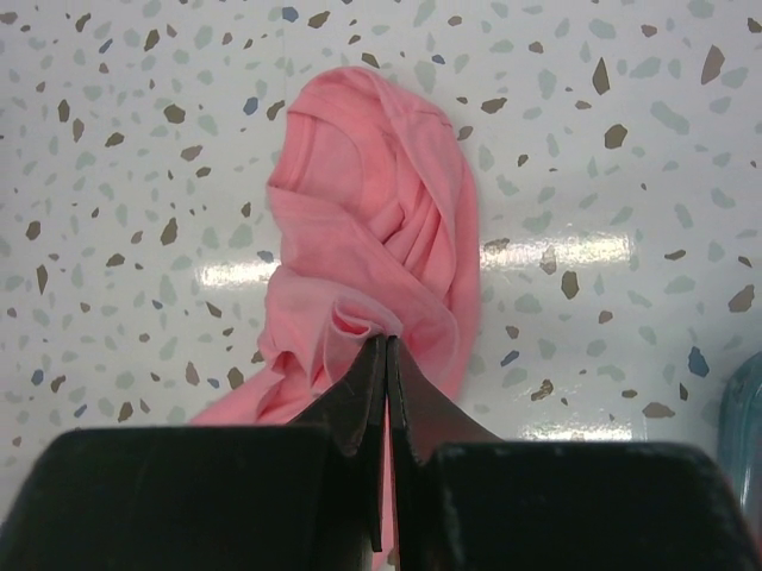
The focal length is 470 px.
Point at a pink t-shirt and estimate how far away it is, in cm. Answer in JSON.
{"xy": [372, 190], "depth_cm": 36.6}
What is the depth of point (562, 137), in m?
0.346
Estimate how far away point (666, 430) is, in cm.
33.3
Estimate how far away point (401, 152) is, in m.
0.351
